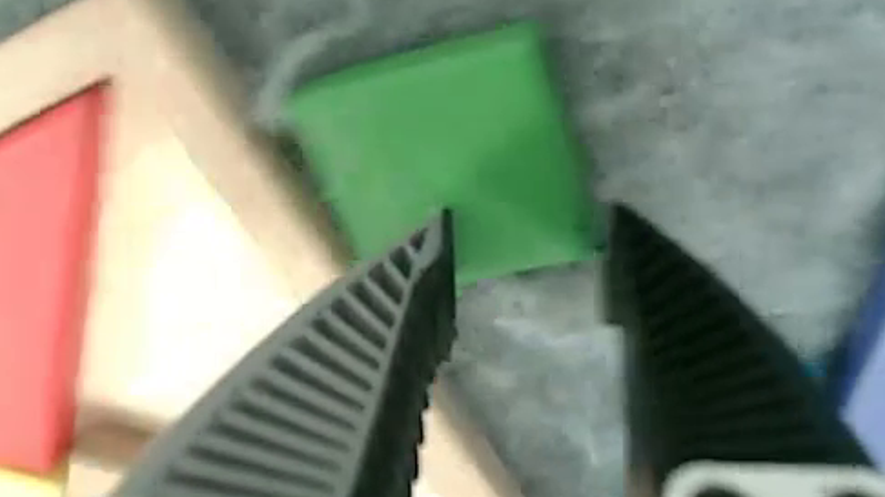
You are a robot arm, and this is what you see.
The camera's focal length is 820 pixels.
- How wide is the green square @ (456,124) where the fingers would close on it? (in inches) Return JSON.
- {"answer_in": 1.4}
